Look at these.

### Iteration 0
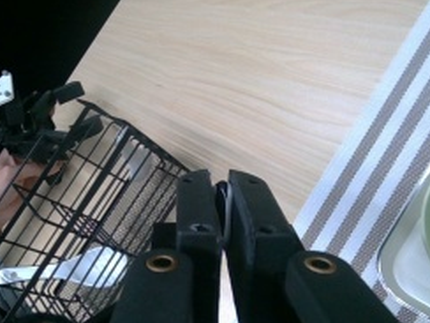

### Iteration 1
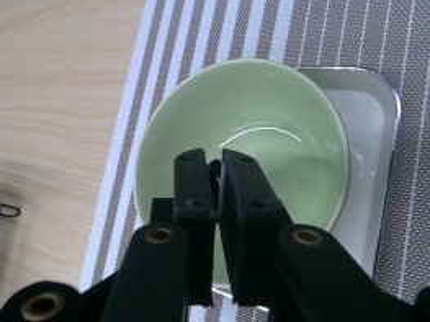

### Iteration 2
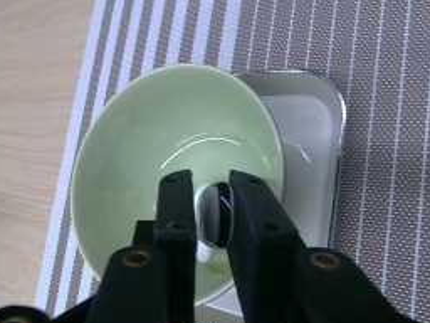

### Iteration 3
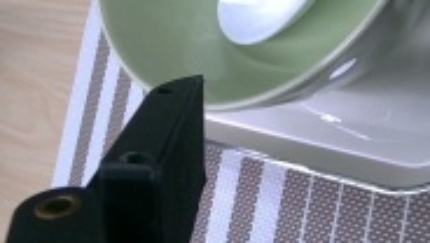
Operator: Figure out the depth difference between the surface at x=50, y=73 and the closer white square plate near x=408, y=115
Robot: 14.5 centimetres
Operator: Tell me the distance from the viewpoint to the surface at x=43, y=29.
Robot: 32.8 centimetres
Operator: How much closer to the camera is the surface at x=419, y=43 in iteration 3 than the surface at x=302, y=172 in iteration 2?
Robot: 4.5 centimetres
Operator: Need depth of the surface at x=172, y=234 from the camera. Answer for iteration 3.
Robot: 8.1 centimetres
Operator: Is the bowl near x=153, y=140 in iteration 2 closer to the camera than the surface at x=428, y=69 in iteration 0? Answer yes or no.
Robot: yes
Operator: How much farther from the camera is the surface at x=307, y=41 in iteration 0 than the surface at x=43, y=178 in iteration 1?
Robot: 7.4 centimetres
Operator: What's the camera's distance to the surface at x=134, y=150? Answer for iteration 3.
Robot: 7.7 centimetres
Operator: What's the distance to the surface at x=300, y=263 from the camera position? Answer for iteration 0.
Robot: 7.2 centimetres
